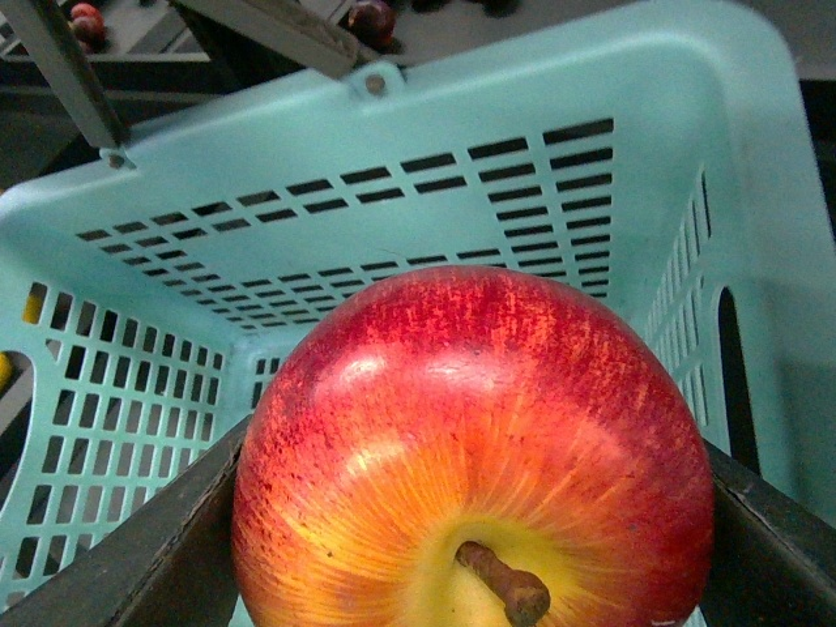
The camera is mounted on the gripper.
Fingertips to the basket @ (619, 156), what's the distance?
About 154 mm
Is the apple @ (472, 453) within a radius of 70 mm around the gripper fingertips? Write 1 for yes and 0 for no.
1
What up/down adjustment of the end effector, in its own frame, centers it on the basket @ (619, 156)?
Up by 23 mm
